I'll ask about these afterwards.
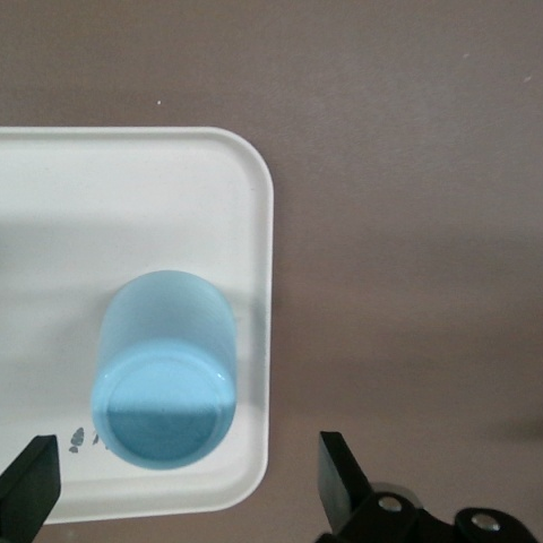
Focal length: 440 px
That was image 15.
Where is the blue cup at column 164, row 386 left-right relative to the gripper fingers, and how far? 0.9 cm left
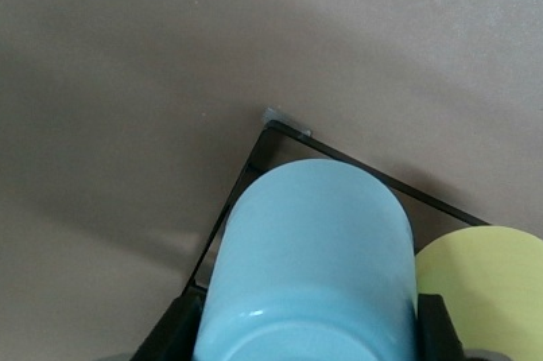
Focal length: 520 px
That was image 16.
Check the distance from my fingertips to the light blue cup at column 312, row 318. 4.5 cm
